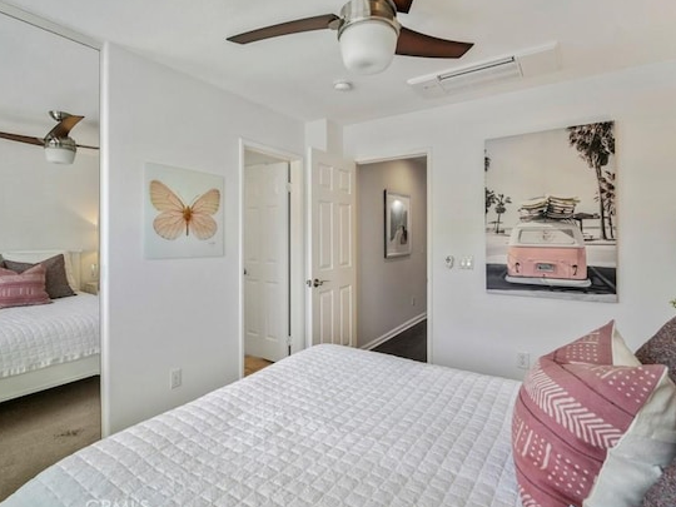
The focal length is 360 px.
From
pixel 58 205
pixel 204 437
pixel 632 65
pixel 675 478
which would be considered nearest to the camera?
pixel 675 478

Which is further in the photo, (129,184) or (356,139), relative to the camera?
(356,139)

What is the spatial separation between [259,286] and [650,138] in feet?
11.2

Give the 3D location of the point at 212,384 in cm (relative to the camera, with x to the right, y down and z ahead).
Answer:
(-94, 98, 269)

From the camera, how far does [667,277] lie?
248 cm

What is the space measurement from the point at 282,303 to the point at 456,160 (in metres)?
2.12

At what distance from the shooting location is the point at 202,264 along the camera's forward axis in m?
2.60

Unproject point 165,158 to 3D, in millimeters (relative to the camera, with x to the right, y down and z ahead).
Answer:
(-1140, -628, 2351)

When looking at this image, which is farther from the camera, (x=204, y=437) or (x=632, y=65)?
(x=632, y=65)

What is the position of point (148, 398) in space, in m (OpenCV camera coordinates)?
(-1.22, 0.93, 2.28)

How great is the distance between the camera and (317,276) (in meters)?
3.24

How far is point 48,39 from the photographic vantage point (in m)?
1.83

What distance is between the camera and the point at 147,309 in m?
2.26

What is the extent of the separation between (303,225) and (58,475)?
2.68m

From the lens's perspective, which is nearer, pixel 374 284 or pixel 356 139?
pixel 356 139

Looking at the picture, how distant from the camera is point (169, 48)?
6.97 ft

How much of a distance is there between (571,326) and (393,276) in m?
2.33

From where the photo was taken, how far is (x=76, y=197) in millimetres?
1947

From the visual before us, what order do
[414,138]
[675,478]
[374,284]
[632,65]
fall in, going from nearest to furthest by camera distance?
[675,478] → [632,65] → [414,138] → [374,284]

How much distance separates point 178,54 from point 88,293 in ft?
5.04

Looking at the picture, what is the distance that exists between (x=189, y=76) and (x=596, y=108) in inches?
113

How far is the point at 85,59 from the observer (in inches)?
77.7

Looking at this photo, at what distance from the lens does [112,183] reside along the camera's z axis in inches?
81.7
